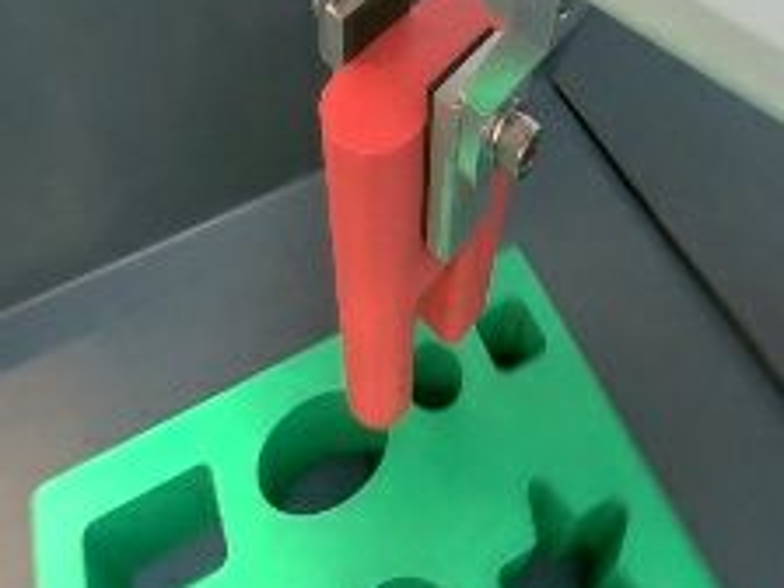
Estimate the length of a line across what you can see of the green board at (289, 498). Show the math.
Physical size ≈ 25.0 cm
Endpoints: (36, 498), (663, 498)
Apparent size = 663 - 36 = 627 px
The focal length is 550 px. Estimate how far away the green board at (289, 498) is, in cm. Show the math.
Depth = focal length * physical size / apparent size = 550 * 25.0 / 627 = 21.9 cm
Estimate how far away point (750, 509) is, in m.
0.260
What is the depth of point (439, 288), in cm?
18.2
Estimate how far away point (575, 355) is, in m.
0.243
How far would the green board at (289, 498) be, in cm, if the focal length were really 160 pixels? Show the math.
Depth = focal length * physical size / apparent size = 160 * 25.0 / 627 = 6.4 cm
